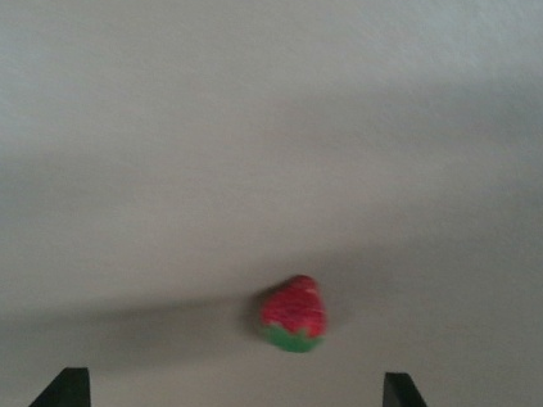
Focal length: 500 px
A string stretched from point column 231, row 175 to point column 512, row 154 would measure 142 mm.
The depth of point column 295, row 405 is 269 mm.
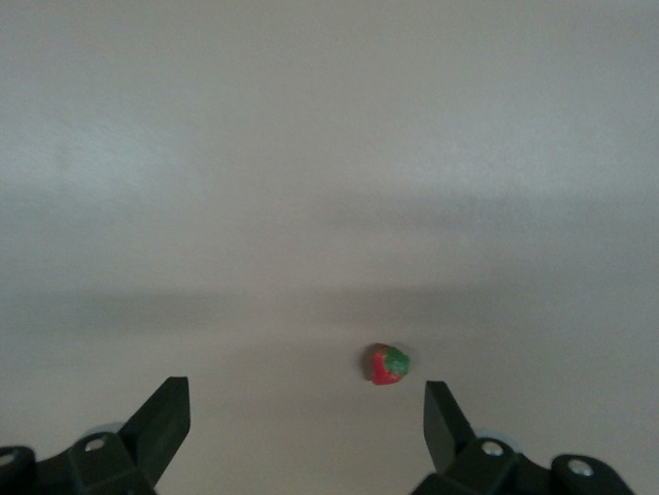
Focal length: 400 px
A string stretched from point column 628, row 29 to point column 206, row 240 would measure 398 mm.
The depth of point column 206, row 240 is 328 mm.
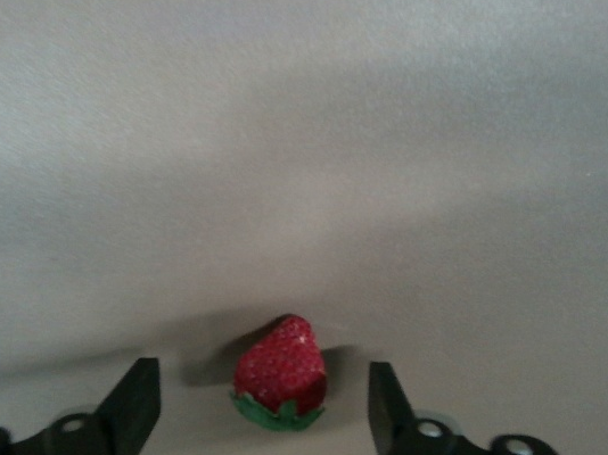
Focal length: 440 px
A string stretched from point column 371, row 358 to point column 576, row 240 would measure 85 mm.
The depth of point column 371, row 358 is 165 mm.
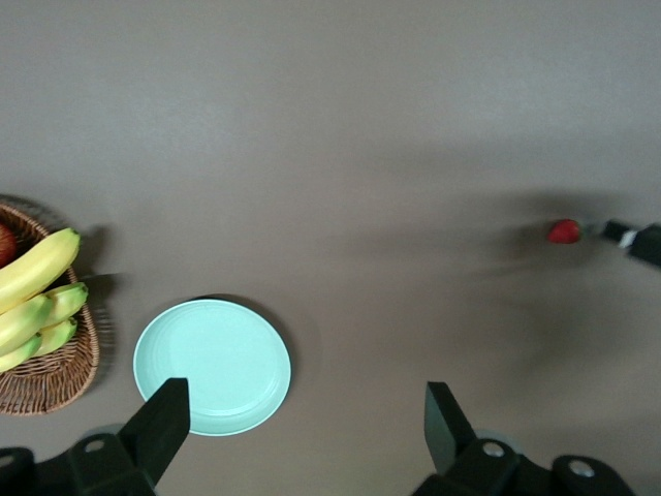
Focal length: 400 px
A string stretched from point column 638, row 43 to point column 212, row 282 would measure 576 mm.
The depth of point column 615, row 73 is 463 mm.
